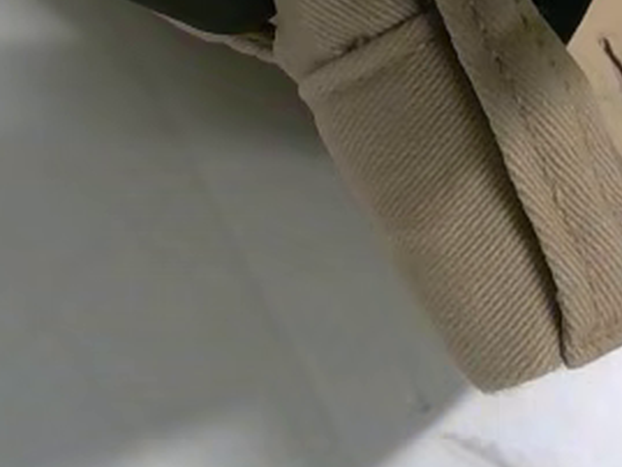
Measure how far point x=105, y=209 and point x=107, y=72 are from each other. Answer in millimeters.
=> 30 mm
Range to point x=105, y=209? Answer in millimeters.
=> 165 mm
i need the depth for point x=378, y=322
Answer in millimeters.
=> 189 mm
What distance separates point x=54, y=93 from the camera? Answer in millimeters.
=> 171 mm
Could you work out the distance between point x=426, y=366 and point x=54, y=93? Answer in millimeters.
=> 91 mm
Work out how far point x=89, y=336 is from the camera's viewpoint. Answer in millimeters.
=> 153 mm
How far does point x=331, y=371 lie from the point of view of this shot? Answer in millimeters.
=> 177 mm
